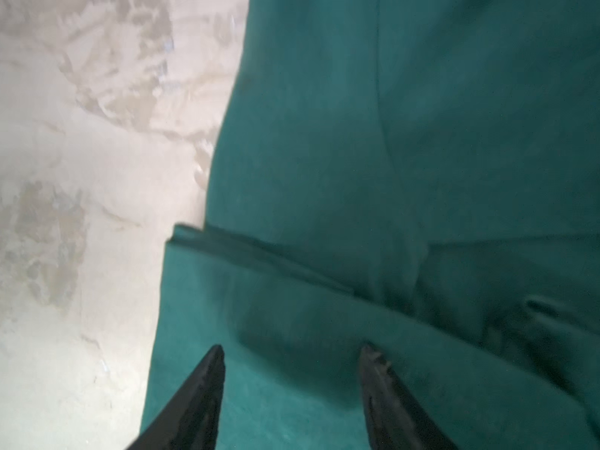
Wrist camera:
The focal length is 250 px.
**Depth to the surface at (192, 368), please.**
12.8 centimeters

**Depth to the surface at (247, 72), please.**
13.1 centimeters

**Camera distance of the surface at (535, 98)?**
10.5 centimeters

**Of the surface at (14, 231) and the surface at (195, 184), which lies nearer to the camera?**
the surface at (195, 184)

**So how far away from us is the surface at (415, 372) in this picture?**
8.9 centimeters

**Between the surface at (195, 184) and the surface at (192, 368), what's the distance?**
9.7 centimeters

